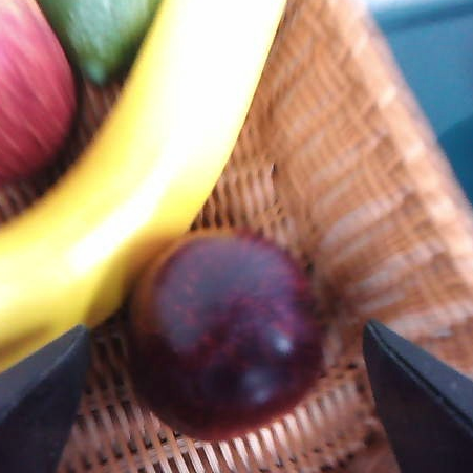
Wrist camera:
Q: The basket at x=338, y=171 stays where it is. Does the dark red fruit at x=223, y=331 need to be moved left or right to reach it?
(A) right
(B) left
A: (A)
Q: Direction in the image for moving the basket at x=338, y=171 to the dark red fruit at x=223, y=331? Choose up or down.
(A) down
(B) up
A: (A)
